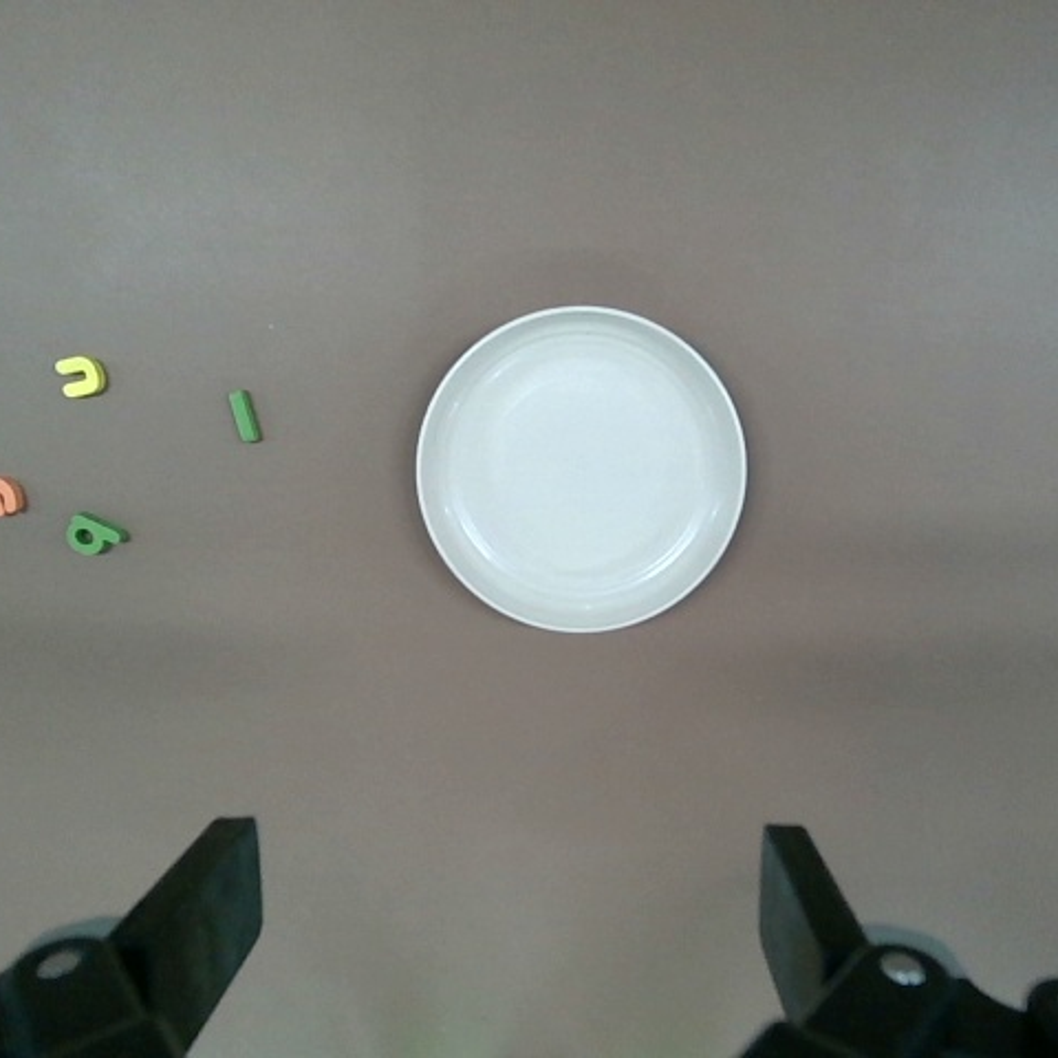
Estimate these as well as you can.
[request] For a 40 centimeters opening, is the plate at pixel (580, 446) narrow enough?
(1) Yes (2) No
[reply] 1
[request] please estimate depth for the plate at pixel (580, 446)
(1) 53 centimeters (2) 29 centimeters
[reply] 1
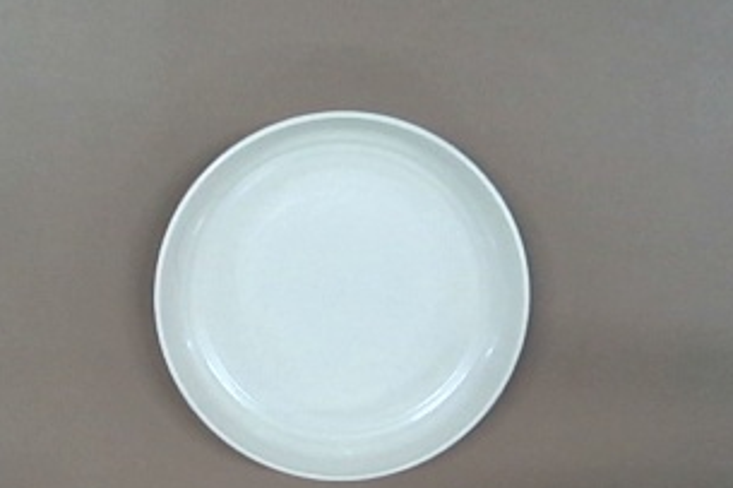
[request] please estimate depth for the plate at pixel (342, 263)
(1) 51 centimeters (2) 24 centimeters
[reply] 1
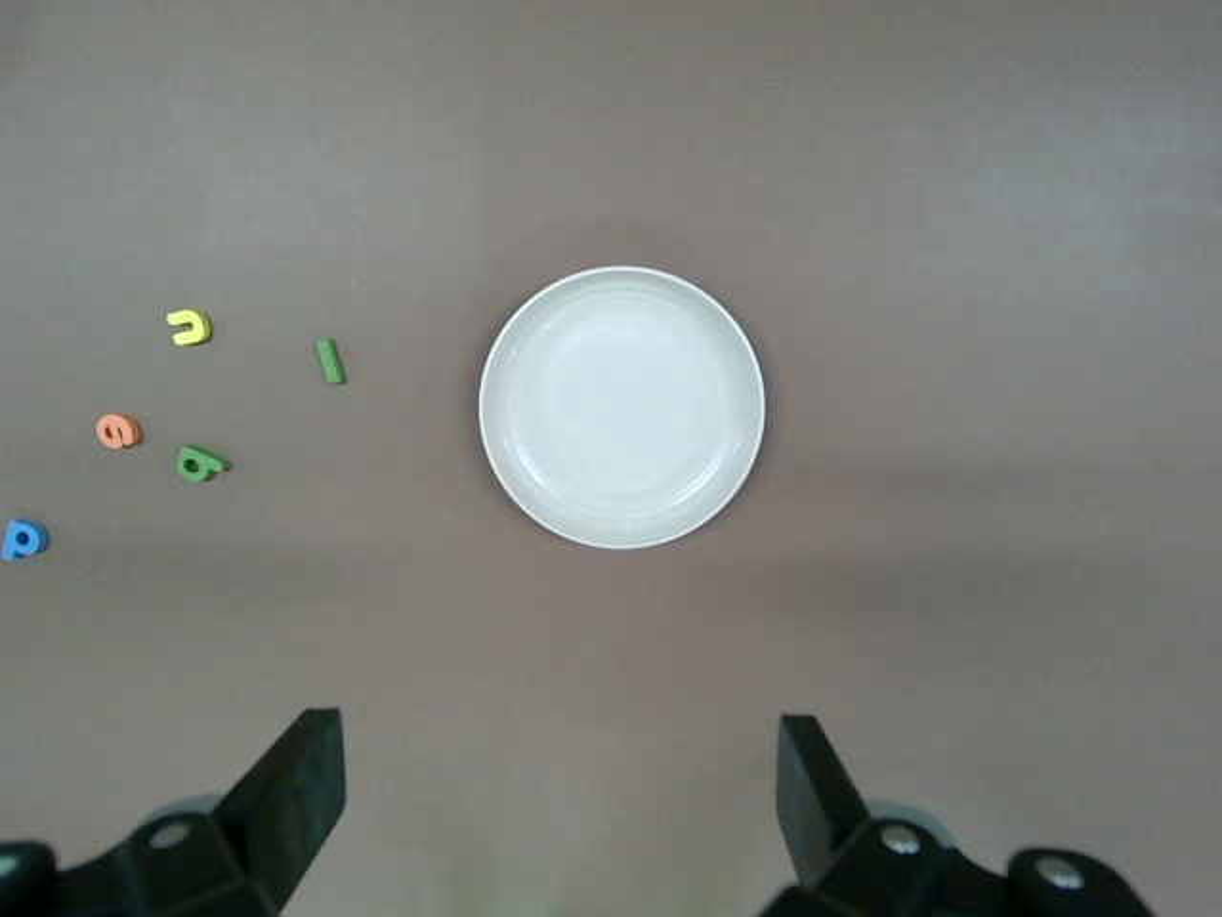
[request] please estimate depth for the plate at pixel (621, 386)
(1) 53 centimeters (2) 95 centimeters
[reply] 1
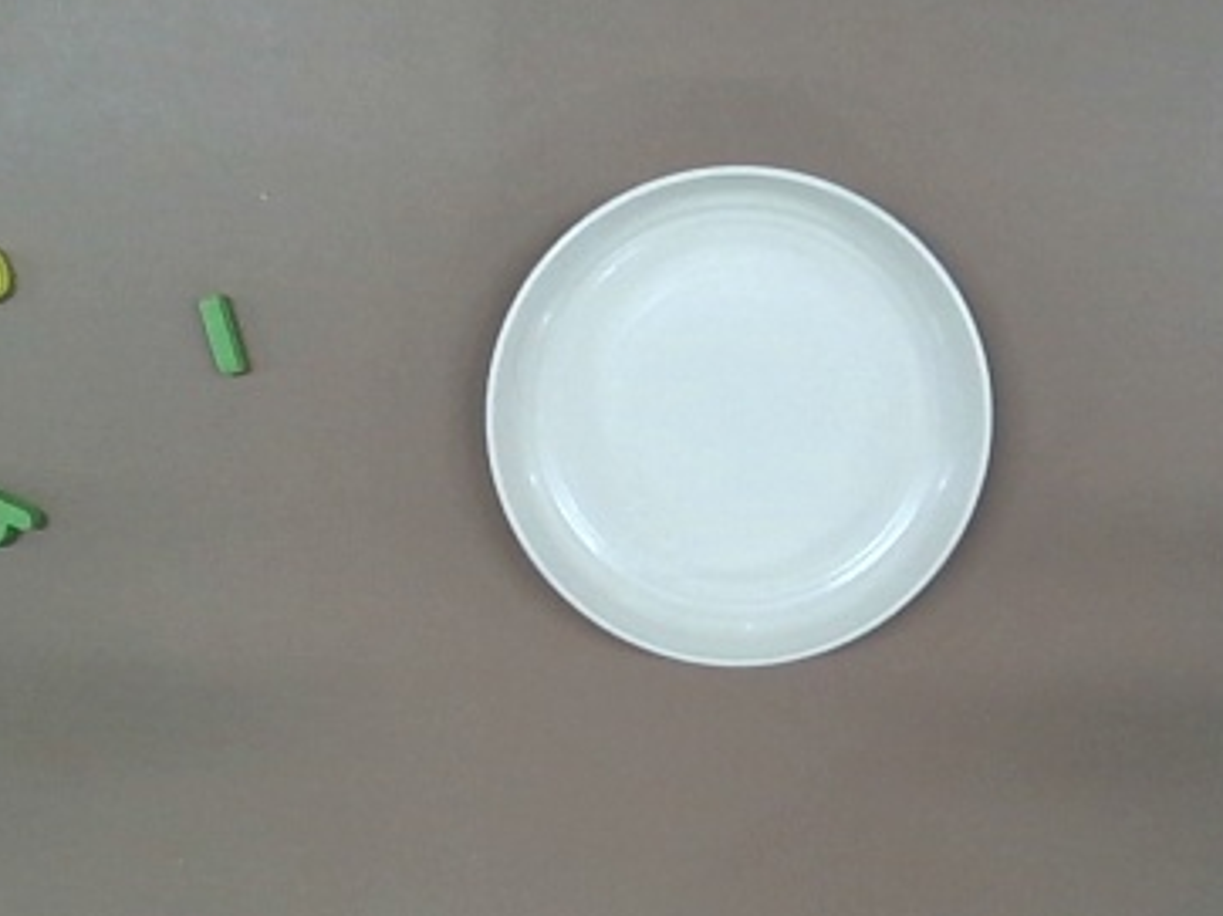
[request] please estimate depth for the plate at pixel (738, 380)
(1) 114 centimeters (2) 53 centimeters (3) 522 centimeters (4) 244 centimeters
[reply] 2
